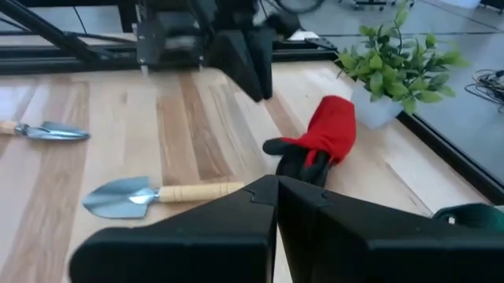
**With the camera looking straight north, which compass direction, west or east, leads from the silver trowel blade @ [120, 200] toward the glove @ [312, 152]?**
east

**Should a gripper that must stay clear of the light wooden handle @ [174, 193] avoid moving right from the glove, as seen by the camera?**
no

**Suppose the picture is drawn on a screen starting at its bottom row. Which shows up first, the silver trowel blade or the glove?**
the silver trowel blade

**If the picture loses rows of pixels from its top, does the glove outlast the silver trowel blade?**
no

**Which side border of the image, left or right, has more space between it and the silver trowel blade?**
right

